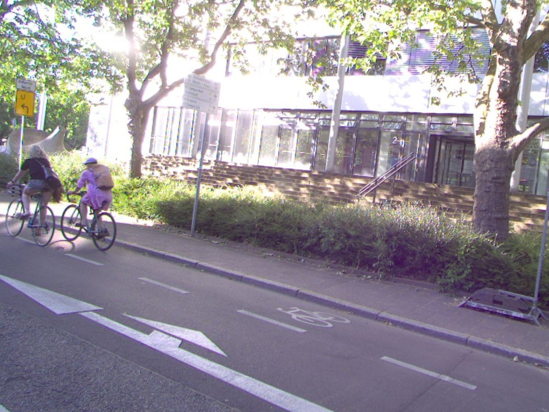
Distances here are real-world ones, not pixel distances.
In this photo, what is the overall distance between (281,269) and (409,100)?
15708mm

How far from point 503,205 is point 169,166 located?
19.0 metres

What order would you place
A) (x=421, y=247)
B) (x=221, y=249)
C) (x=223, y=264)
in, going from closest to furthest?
1. (x=421, y=247)
2. (x=223, y=264)
3. (x=221, y=249)

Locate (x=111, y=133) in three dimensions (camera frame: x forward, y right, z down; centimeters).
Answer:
(3035, -943, -411)

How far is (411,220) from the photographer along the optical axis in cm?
892

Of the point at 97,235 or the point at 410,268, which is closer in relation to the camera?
the point at 410,268

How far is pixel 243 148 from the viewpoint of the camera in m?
40.3

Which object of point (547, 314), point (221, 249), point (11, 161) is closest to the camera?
point (547, 314)

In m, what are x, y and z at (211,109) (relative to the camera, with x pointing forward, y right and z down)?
(11.55, -1.41, -2.14)

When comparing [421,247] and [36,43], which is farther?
[36,43]

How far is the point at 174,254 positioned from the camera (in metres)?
9.58

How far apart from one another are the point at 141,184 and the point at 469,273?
9.64 m

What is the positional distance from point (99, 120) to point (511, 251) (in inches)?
1374

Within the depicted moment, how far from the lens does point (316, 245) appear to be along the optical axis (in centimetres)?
986

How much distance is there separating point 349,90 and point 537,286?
18.5 meters

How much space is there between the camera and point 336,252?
9.43 m

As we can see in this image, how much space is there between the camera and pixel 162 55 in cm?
1619

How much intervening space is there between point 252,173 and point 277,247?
38.0 feet

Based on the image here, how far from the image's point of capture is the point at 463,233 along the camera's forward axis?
8.75 meters

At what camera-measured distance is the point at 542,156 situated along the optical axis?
1925cm

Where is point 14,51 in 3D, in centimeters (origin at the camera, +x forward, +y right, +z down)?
(2155, -1048, -607)

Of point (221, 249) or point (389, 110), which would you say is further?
point (389, 110)

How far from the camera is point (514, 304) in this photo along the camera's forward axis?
6.77m
